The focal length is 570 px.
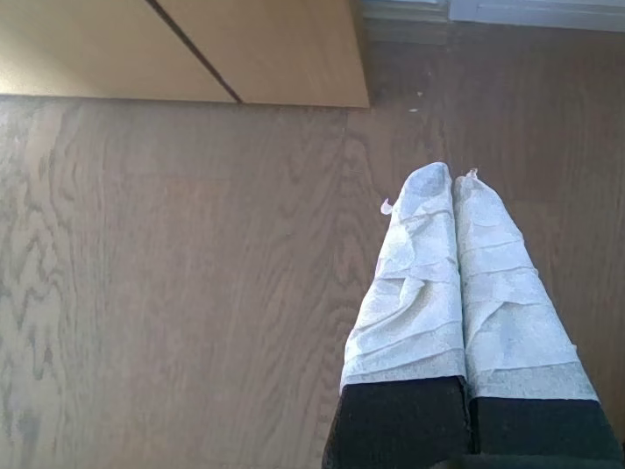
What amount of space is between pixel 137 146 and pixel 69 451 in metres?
0.362

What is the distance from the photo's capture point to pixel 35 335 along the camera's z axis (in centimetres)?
72.9

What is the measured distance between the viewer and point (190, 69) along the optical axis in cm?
60.3

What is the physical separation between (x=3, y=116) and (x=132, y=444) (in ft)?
1.405

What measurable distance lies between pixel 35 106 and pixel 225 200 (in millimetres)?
266

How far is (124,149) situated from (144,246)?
0.123m

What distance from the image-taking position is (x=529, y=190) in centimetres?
65.8

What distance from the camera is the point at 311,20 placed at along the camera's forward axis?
0.471m

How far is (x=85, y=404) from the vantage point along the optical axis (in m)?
0.710

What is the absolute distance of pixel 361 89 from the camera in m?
0.619

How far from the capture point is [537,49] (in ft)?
2.206

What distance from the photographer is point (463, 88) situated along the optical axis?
2.239 feet

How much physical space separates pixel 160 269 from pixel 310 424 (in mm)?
253

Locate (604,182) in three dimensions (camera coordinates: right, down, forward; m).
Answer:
(0.351, -0.062, 0.645)

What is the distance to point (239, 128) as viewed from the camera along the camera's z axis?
717mm

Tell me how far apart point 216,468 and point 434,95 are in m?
0.506

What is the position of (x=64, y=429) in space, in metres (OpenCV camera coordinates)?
(-0.282, 0.225, 0.712)

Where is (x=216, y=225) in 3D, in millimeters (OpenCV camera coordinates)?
(-111, -11, 707)
